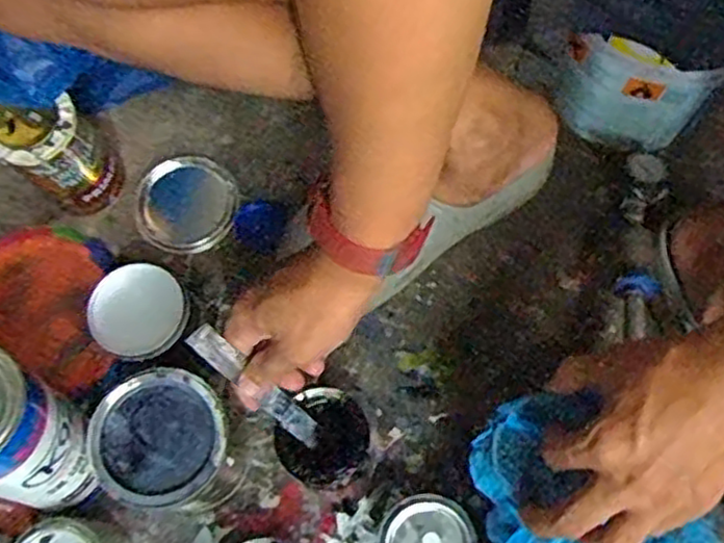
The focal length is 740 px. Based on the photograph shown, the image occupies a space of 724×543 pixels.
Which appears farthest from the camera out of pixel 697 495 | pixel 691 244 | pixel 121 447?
pixel 691 244

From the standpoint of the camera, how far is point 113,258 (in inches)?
27.22

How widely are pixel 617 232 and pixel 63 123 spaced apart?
48.2 cm

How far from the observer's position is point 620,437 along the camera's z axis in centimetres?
41.3

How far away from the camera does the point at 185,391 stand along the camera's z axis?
0.56 m

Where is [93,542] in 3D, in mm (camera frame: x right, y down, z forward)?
(-199, 201, 557)

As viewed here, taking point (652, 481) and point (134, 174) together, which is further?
point (134, 174)

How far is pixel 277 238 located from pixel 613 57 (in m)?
0.33

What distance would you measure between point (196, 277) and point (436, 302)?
22.1cm

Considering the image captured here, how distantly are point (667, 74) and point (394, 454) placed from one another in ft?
1.27

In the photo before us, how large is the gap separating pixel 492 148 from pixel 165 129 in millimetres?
330

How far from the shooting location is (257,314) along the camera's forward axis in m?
0.49

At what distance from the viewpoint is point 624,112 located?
0.65m

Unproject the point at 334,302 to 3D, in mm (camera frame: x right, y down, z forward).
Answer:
(-18, 20, 477)

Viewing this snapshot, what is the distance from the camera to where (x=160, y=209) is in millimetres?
706

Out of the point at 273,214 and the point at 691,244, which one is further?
the point at 273,214

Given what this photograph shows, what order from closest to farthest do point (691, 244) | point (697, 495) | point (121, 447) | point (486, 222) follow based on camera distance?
point (697, 495) → point (121, 447) → point (691, 244) → point (486, 222)

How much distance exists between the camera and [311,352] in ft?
1.59

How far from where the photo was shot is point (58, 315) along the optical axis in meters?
0.67

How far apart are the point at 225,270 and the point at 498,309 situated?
0.832 ft

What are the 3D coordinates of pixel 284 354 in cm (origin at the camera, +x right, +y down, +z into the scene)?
(-5.1, 5.5, 49.0)

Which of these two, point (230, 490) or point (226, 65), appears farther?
point (230, 490)

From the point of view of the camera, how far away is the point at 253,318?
1.623 feet
